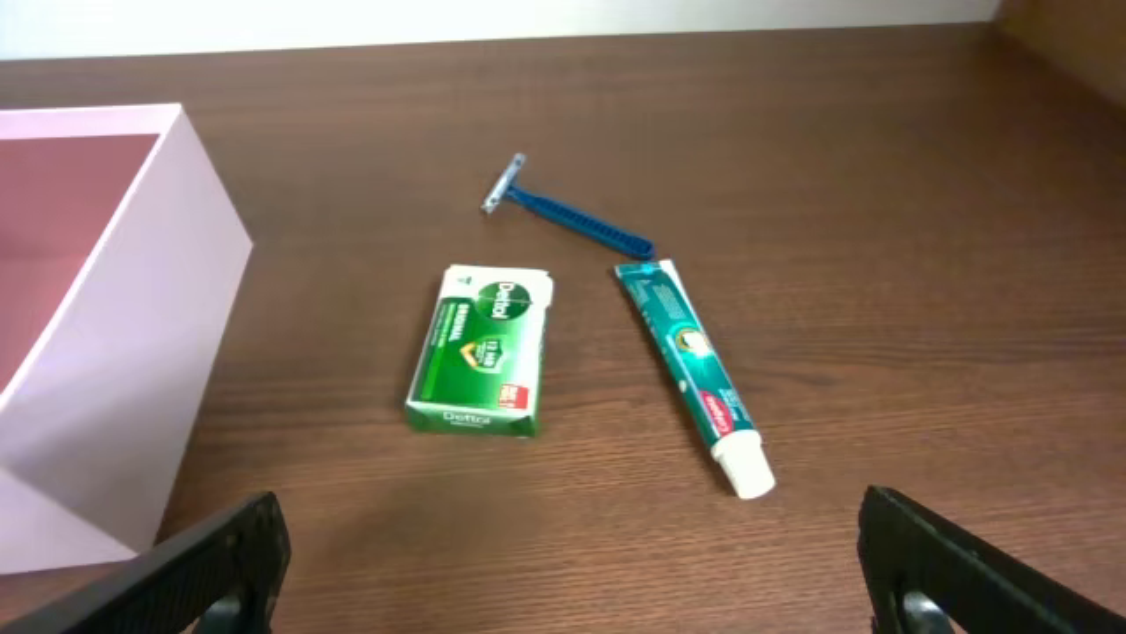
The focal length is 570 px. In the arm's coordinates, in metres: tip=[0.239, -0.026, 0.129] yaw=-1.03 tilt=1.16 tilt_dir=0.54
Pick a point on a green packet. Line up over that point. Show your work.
Green packet: pixel (475, 386)
Going straight down, the gripper lands: below the image
Gap right in the image ~ -0.035 m
Gap up in the image ~ 0.109 m
Image right, in the arm's axes = (cos(yaw), sin(yaw)) = (cos(-1.03), sin(-1.03)) = (0.515, -0.857)
Image up, in the arm's axes = (-sin(yaw), cos(yaw)) = (0.857, 0.515)
Move = gap right * image right + gap up * image up = -0.035 * (0.515, -0.857) + 0.109 * (0.857, 0.515) = (0.075, 0.086) m
New position = tip + move = (0.239, -0.026) + (0.075, 0.086) = (0.314, 0.060) m
Distance to move = sqrt(0.075**2 + 0.086**2) = 0.114 m
Lined up before the move (within 0.02 m)? 0.114 >= 0.02, so no
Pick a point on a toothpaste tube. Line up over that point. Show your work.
Toothpaste tube: pixel (651, 280)
Going straight down, the gripper lands: below the image
Gap right in the image ~ 0.053 m
Gap up in the image ~ 0.192 m
Image right, in the arm's axes = (cos(yaw), sin(yaw)) = (cos(-1.03), sin(-1.03)) = (0.515, -0.857)
Image up, in the arm's axes = (-sin(yaw), cos(yaw)) = (0.857, 0.515)
Move = gap right * image right + gap up * image up = 0.053 * (0.515, -0.857) + 0.192 * (0.857, 0.515) = (0.192, 0.053) m
New position = tip + move = (0.239, -0.026) + (0.192, 0.053) = (0.431, 0.027) m
Distance to move = sqrt(0.192**2 + 0.053**2) = 0.199 m
Lined up before the move (within 0.02 m)? 0.199 >= 0.02, so no
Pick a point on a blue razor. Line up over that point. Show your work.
Blue razor: pixel (627, 243)
Going straight down, the gripper lands: below the image
Gap right in the image ~ 0.042 m
Gap up in the image ~ 0.226 m
Image right, in the arm's axes = (cos(yaw), sin(yaw)) = (cos(-1.03), sin(-1.03)) = (0.515, -0.857)
Image up, in the arm's axes = (-sin(yaw), cos(yaw)) = (0.857, 0.515)
Move = gap right * image right + gap up * image up = 0.042 * (0.515, -0.857) + 0.226 * (0.857, 0.515) = (0.215, 0.080) m
New position = tip + move = (0.239, -0.026) + (0.215, 0.080) = (0.454, 0.054) m
Distance to move = sqrt(0.215**2 + 0.080**2) = 0.229 m
Lined up before the move (within 0.02 m)? 0.229 >= 0.02, so no
